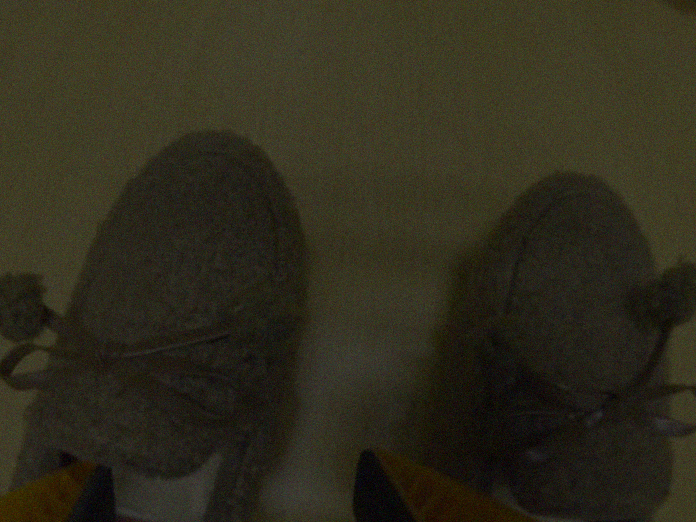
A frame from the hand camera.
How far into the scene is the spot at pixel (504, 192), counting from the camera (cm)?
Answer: 23.3 cm.
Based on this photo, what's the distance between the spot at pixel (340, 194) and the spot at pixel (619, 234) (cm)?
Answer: 12.2 cm.
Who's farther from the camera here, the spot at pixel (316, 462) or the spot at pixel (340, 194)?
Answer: The spot at pixel (340, 194).
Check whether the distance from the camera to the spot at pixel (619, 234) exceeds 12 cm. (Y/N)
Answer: Y.
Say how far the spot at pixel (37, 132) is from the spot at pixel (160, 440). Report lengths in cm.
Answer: 22.6 cm.
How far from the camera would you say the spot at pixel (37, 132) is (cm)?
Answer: 24.3 cm.
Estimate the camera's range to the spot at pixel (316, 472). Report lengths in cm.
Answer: 18.1 cm.
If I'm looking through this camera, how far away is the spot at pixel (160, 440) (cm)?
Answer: 11.1 cm.
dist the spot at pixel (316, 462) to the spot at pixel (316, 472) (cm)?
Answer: 0.4 cm.
